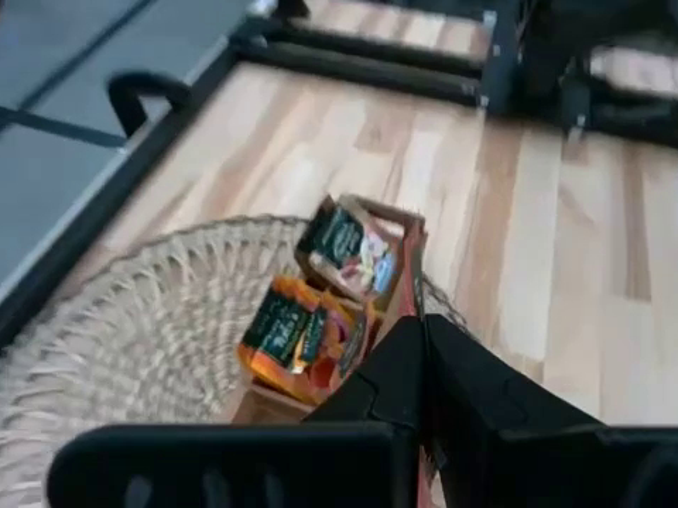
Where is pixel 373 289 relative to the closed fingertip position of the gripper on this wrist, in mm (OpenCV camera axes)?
(5, 6, 226)

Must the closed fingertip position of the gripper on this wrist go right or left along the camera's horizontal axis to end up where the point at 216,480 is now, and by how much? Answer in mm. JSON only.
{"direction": "left", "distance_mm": 30}

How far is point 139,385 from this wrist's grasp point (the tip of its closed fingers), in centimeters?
29.9

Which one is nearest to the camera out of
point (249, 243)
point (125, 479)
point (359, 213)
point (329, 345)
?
point (125, 479)

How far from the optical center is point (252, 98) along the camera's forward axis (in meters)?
0.55

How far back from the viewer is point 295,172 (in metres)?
0.47

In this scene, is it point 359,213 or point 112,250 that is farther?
point 112,250

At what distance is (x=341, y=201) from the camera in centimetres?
33.8

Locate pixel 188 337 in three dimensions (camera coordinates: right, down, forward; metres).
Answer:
(-0.116, 0.066, 0.368)

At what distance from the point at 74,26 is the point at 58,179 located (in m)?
1.04

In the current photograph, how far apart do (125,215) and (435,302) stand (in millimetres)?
299

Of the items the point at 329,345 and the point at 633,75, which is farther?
the point at 633,75

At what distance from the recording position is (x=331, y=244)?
1.051 ft

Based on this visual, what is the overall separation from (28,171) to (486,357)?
1.94 meters

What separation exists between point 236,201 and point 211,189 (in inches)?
1.21

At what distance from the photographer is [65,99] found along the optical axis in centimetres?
189.7

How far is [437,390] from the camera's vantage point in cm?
8.6

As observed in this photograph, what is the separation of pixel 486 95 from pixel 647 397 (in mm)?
344

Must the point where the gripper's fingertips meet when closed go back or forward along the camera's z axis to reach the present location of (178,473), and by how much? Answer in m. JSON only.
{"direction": "back", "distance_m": 0.071}

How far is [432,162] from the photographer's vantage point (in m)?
0.48

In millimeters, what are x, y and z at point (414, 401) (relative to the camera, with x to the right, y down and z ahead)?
(11, 22, 66)

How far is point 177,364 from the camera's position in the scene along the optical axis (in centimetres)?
35.5

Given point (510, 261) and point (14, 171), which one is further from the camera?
point (14, 171)

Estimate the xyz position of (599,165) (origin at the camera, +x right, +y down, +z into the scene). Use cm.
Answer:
(28.0, -9.5, 46.6)

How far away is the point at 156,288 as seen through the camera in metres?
0.40

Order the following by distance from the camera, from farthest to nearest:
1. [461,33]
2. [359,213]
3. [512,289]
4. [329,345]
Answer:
1. [461,33]
2. [512,289]
3. [359,213]
4. [329,345]

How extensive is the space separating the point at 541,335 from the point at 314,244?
199 mm
